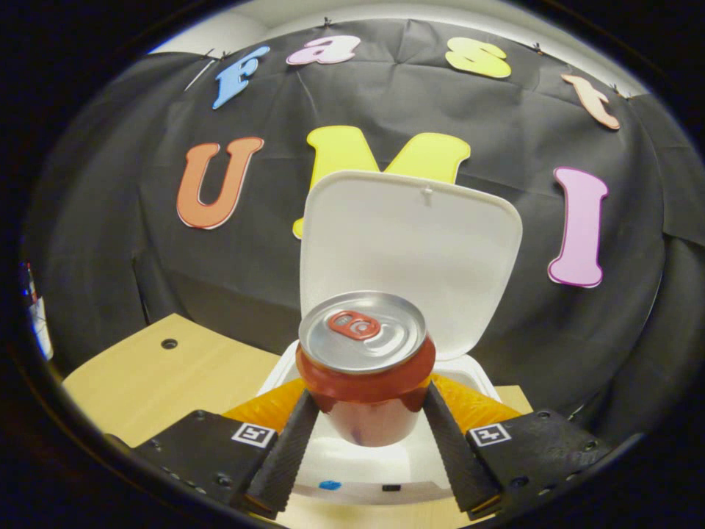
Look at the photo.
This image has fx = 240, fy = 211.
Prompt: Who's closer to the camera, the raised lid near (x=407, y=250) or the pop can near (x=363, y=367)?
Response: Measured from the camera, the closer of the raised lid near (x=407, y=250) and the pop can near (x=363, y=367) is the pop can.

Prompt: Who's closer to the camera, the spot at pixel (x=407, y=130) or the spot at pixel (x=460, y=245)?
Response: Measured from the camera, the closer of the spot at pixel (x=407, y=130) and the spot at pixel (x=460, y=245) is the spot at pixel (x=460, y=245).

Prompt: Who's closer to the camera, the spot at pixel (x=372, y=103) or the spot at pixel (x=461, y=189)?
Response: Measured from the camera, the closer of the spot at pixel (x=372, y=103) and the spot at pixel (x=461, y=189) is the spot at pixel (x=461, y=189).

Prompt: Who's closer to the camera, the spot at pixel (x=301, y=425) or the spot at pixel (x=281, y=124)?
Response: Measured from the camera, the closer of the spot at pixel (x=301, y=425) and the spot at pixel (x=281, y=124) is the spot at pixel (x=301, y=425).

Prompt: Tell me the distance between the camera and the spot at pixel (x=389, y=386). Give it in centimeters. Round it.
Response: By my estimate, the spot at pixel (x=389, y=386) is 8 cm from the camera.

